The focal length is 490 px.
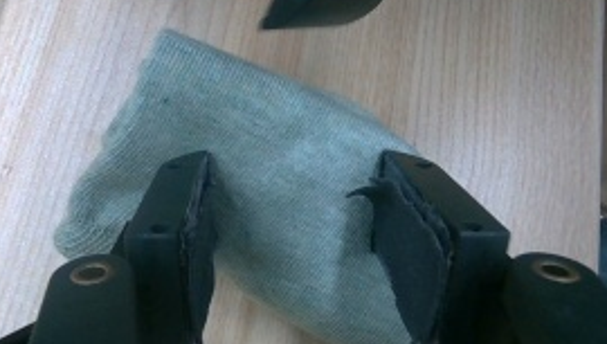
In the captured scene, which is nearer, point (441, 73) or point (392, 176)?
point (392, 176)

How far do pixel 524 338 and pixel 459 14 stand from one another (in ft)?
0.354

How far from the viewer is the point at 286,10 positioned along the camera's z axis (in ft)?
0.302

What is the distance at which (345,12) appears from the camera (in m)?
0.103

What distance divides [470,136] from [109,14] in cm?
11.1

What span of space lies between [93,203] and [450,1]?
4.49 inches

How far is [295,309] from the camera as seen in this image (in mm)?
97

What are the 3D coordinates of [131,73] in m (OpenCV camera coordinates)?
(-0.050, -0.029, 0.141)

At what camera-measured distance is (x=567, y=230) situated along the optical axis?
5.13 inches

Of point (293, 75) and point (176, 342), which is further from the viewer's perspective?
point (293, 75)

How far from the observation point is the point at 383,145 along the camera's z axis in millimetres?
98

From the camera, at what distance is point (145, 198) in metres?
0.079

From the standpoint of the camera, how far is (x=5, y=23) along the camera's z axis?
0.476ft

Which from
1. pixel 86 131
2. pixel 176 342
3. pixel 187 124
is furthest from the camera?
pixel 86 131

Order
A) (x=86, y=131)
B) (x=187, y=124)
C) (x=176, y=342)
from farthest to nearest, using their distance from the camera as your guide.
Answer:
(x=86, y=131), (x=187, y=124), (x=176, y=342)

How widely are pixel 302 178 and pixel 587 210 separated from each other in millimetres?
84

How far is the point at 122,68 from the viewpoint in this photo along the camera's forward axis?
0.141 metres

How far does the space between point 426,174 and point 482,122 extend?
56 millimetres

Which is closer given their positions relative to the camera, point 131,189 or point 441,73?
point 131,189

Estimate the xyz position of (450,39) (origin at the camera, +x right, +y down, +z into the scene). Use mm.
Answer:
(41, -37, 144)

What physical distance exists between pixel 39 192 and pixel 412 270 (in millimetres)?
104

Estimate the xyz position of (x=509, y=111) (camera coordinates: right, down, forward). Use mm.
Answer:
(55, -16, 139)

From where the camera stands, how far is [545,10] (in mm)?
147
